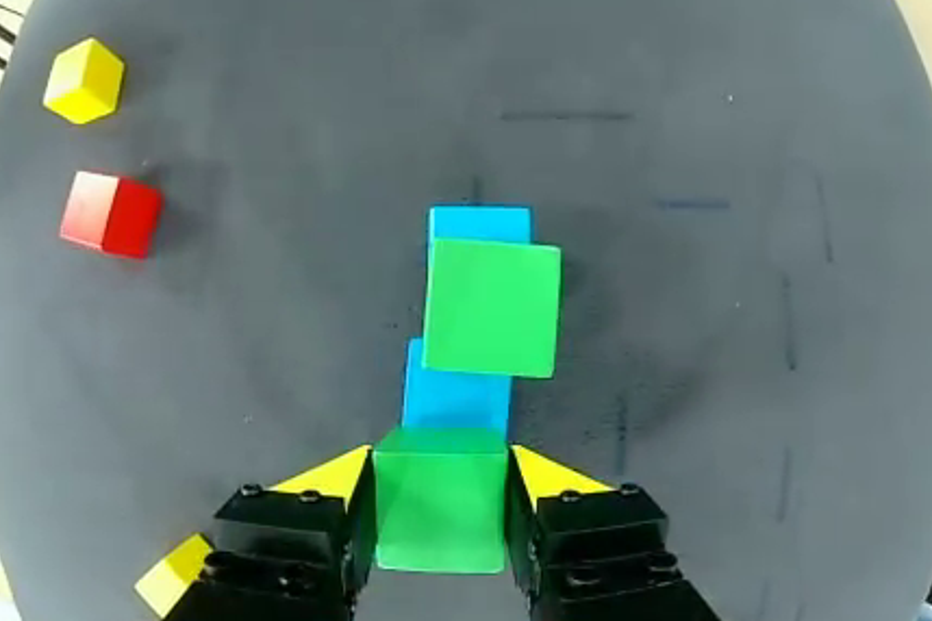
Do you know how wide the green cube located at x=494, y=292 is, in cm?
2.9 cm

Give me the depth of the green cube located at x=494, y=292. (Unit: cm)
10.1 cm

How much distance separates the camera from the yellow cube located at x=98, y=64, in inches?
5.9 in

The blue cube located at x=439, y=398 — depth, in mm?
126 mm

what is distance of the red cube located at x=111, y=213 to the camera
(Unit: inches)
5.4 in

